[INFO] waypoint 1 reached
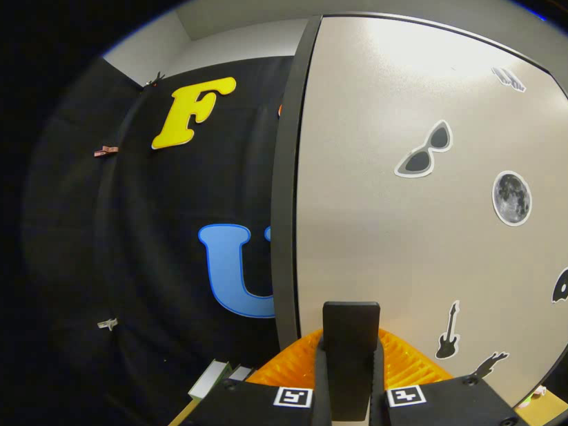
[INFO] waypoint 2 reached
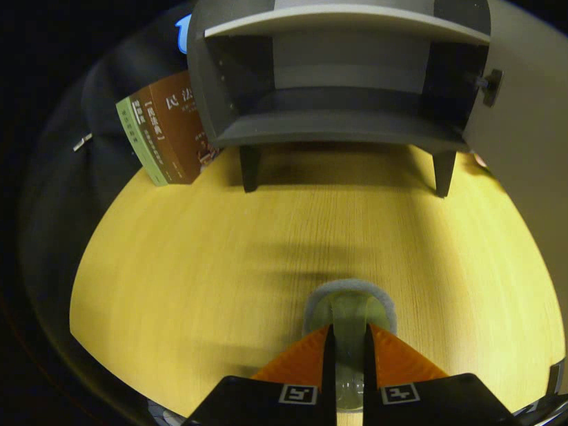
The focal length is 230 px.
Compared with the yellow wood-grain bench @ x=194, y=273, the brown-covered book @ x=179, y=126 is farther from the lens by 3.9 inches.
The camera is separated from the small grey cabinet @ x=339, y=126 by 10.6 inches.
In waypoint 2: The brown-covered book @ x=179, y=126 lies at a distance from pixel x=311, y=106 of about 10.4 inches.
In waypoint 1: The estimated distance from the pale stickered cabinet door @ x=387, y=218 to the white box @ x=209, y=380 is 18.1 inches.
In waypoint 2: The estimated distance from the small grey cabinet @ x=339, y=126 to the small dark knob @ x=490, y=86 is 7.7 inches.
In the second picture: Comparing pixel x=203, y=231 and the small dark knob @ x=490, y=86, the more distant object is pixel x=203, y=231.
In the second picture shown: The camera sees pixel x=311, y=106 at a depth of 13.6 inches.
